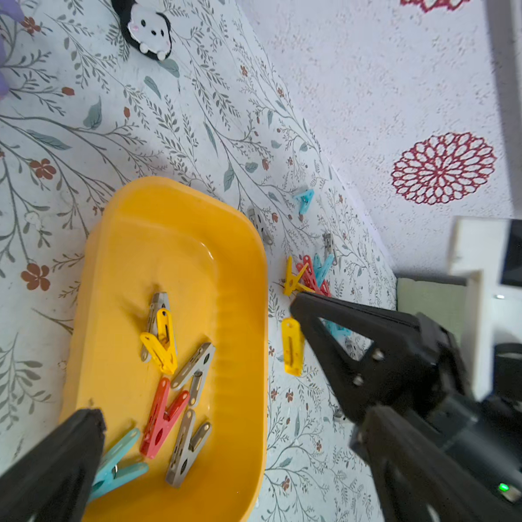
how far in front of the tool tip is the teal clothespin at (112, 477), along the approach
5.9 centimetres.
What's the distance between the gripper's fingertips and the yellow clothespin at (158, 343)?
14.8 centimetres.
Relative to the gripper, how far over to the left or right is the grey clothespin at (196, 368)?
4.1 centimetres left.
Find the gripper displacement, left-right and up-down in the camera view, that aligns it with the teal clothespin at (112, 477).
9.2 centimetres left, then 13.9 centimetres down.
